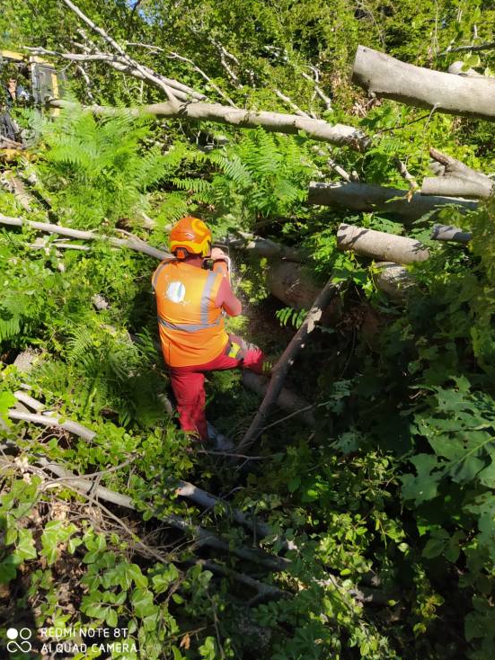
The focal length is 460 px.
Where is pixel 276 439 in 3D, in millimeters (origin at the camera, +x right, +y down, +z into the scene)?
(266, 1011, 4217)

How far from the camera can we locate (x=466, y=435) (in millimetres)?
2027

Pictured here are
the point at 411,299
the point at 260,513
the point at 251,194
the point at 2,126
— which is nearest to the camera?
the point at 411,299

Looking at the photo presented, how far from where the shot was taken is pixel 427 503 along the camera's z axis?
8.19ft

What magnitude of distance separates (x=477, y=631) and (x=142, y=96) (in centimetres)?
806

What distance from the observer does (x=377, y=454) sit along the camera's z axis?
310cm

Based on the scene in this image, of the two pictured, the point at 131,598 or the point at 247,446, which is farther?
the point at 247,446

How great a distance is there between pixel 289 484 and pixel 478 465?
4.69 ft

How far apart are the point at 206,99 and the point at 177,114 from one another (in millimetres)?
463

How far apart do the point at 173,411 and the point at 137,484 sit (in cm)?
151

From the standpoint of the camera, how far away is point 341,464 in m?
3.23

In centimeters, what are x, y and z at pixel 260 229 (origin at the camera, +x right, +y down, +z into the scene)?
(16, -119, 544)

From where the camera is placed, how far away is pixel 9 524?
200 centimetres

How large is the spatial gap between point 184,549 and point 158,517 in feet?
1.09

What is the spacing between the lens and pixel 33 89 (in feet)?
25.5

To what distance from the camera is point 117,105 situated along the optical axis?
727 cm

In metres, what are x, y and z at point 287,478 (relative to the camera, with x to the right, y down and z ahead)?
(0.29, 1.06, 3.25)

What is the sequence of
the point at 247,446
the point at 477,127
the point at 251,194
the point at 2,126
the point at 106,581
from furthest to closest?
the point at 2,126 > the point at 477,127 > the point at 251,194 > the point at 247,446 > the point at 106,581

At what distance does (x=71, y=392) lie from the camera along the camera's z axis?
4.38 m

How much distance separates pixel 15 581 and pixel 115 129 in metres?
5.33

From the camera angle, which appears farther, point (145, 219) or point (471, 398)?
point (145, 219)

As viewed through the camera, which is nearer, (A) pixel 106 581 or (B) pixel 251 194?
(A) pixel 106 581

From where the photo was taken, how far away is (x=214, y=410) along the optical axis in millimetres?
4924
